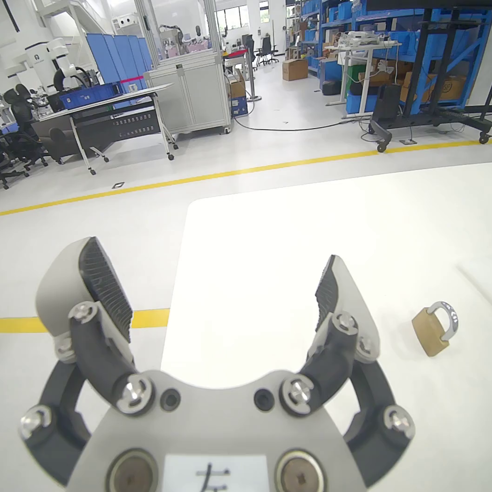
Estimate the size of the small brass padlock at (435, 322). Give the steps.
Physical size ≈ 4.2 cm
Endpoints: (428, 307), (447, 346)
Apparent size = √((447 − 428)² + (346 − 307)²) = 43 px
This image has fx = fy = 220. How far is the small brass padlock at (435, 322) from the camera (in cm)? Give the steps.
Distance = focal length × physical size ÷ apparent size = 220 × 4.2 ÷ 43 = 21.5 cm
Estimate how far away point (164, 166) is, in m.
2.487
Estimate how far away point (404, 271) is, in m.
0.312
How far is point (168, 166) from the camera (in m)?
2.446
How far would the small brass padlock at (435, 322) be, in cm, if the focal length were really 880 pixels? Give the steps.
Distance = focal length × physical size ÷ apparent size = 880 × 4.2 ÷ 43 = 86.0 cm
